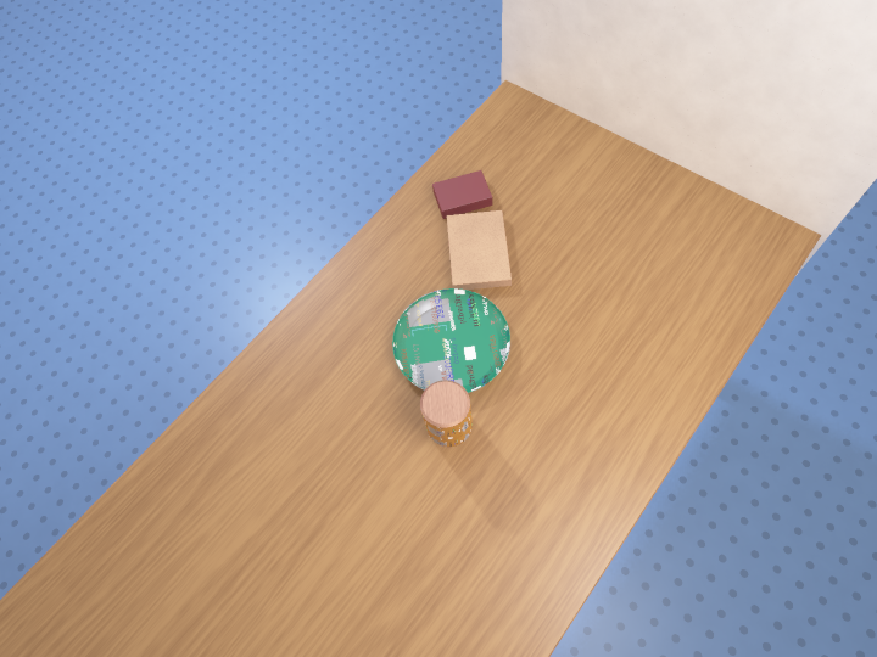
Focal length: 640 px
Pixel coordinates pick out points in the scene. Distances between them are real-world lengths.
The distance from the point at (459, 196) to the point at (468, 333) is 28 cm.
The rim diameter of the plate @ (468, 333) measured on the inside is 20 cm.
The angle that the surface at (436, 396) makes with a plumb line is 90 degrees.
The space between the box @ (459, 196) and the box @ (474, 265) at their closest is 1 cm.
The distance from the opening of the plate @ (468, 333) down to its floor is 2 cm.
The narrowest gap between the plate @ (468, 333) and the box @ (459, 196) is 16 cm.
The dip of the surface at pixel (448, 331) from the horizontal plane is 0 degrees.
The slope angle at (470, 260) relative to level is 0 degrees.
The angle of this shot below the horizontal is 63 degrees.
